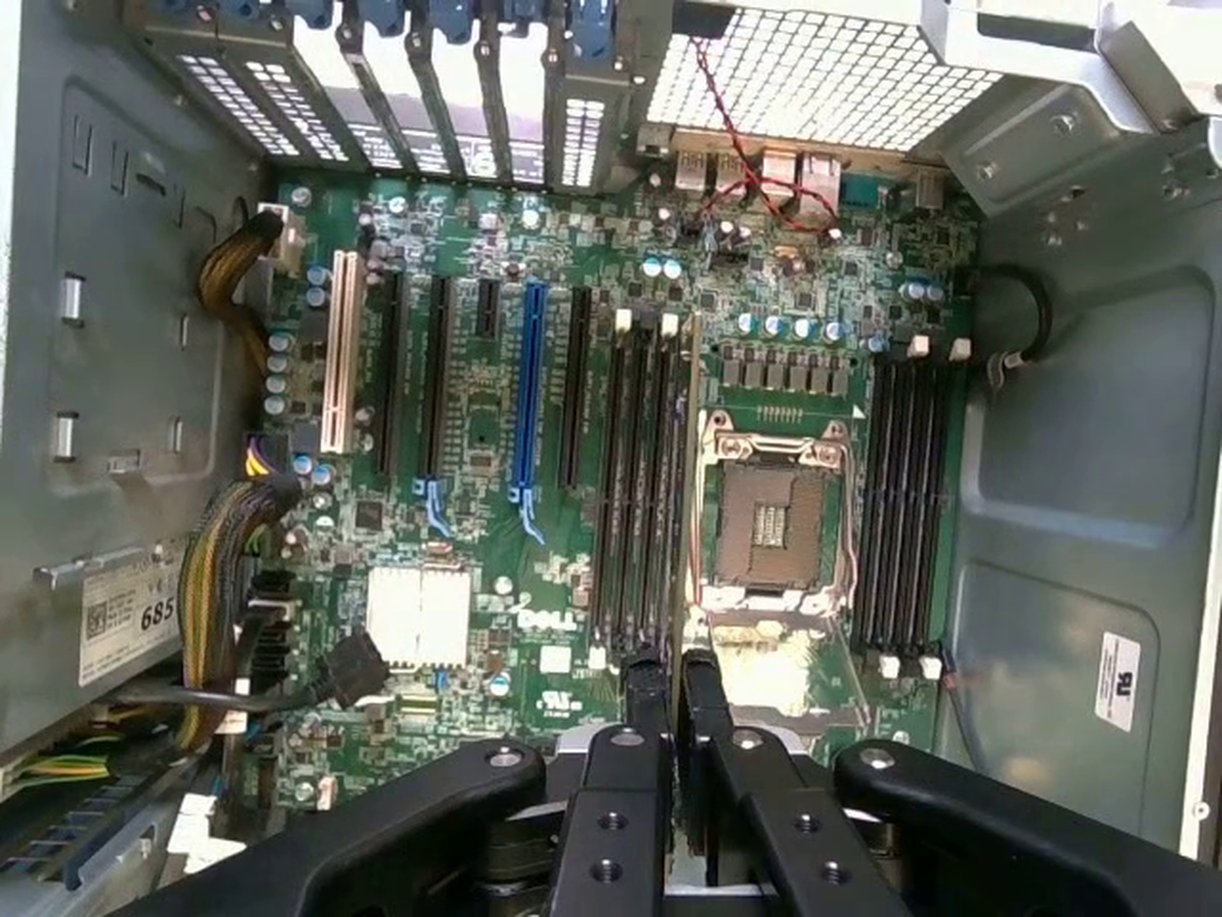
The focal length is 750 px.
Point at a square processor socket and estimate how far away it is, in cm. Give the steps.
Position in the image: (770, 533)
Endpoints: (767, 588), (772, 469)
Span in the image = sqrt((772 - 767)^2 + (588 - 469)^2) = 119 px
Actual span: about 5.5 cm
Distance from the camera = focal length * actual span / span in the image = 750 * 5.5 / 119 = 34.7 cm
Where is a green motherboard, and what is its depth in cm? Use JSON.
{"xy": [558, 434], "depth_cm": 34.1}
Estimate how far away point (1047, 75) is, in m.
0.22
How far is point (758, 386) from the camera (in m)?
0.34
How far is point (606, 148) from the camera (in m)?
0.28
